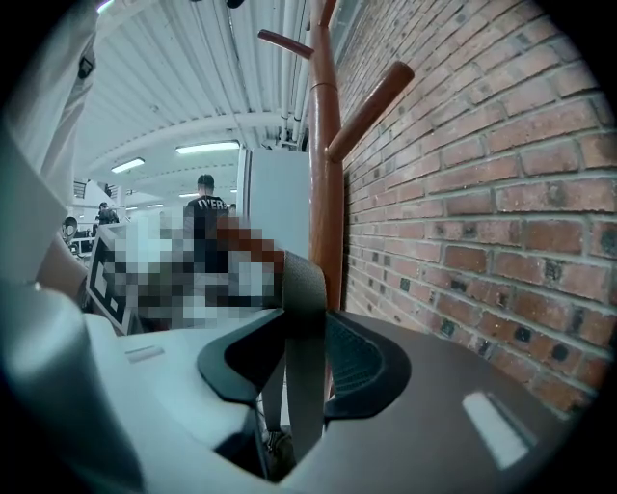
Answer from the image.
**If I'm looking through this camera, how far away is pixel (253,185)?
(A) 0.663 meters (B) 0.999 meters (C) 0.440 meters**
A

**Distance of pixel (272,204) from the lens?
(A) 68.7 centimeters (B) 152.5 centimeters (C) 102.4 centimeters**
A

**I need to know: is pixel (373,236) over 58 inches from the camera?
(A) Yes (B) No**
B

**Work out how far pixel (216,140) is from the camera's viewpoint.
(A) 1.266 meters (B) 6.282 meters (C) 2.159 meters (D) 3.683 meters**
C

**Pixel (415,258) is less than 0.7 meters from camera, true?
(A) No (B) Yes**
B

